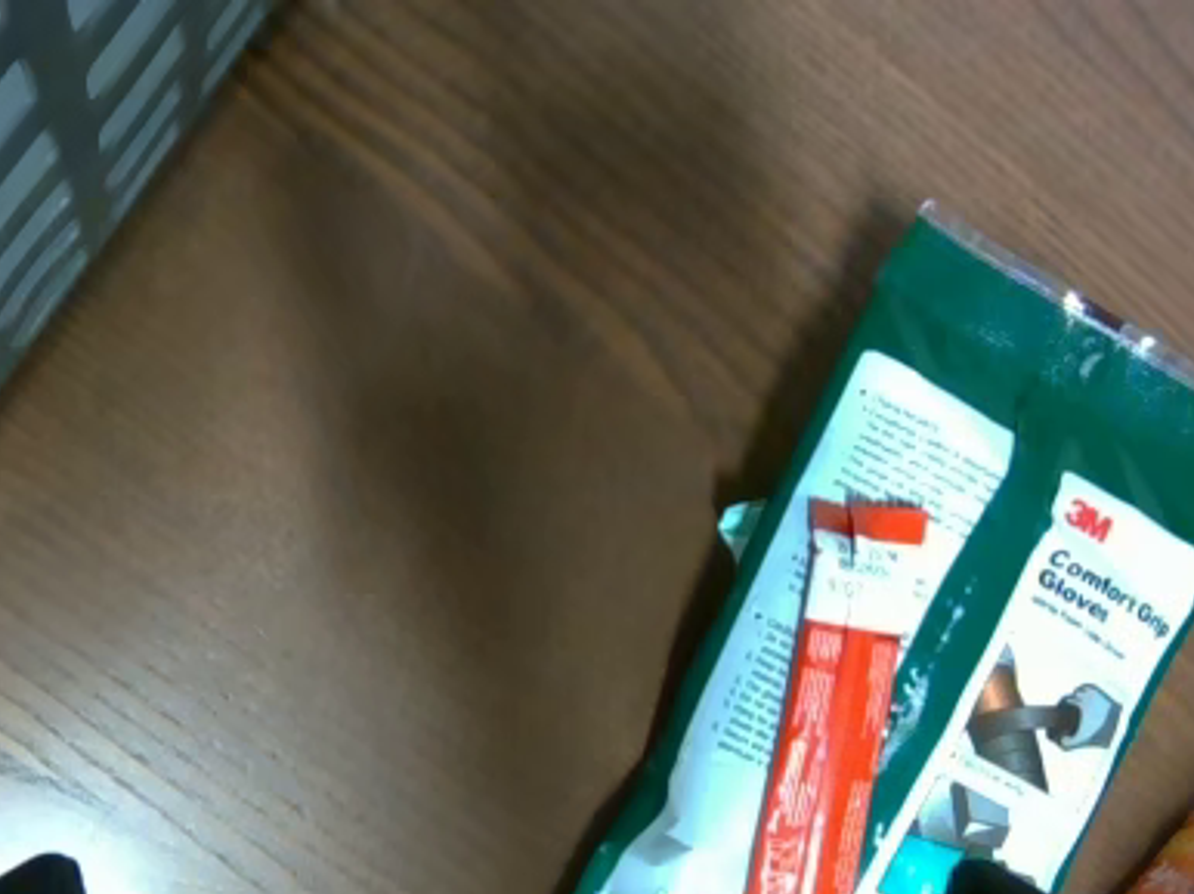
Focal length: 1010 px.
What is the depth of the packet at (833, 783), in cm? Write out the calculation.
Physical span ≈ 2.8 cm
Endpoints: (770, 771), (870, 790)
Span in the image = √((870 − 770)² + (790 − 771)²) = 102 px
Depth = focal length × physical span ÷ span in the image = 1010 × 2.8 ÷ 102 = 27.7 cm
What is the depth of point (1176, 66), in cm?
34.8
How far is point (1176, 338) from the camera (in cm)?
34.3
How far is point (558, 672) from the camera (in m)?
0.29
